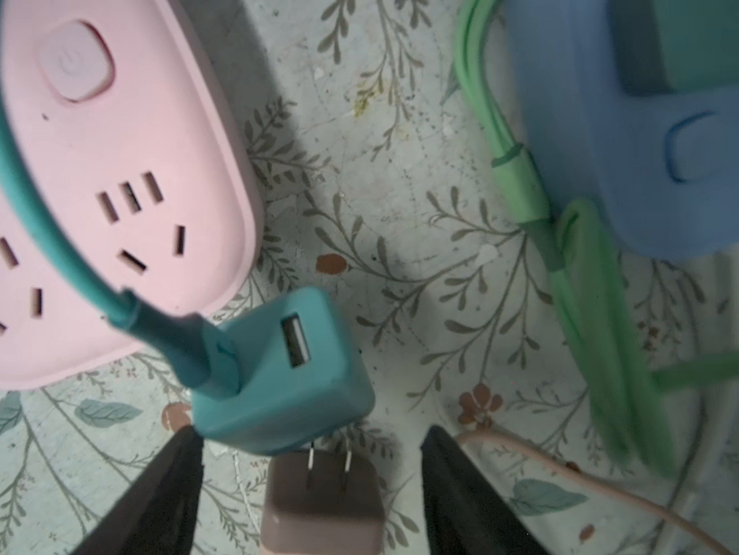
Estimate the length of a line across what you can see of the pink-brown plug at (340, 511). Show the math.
Real size ≈ 4.1 cm
Edges: (263, 511), (384, 511)
Size in pixels = 384 − 263 = 121 px
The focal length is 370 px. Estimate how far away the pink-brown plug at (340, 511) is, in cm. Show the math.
Depth = focal length × real size ÷ size in pixels = 370 × 4.1 ÷ 121 = 12.5 cm
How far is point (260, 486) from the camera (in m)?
0.15
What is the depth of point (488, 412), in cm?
14.5
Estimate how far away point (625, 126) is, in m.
0.10
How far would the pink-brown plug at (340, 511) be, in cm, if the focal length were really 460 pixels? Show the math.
Depth = focal length × real size ÷ size in pixels = 460 × 4.1 ÷ 121 = 15.6 cm
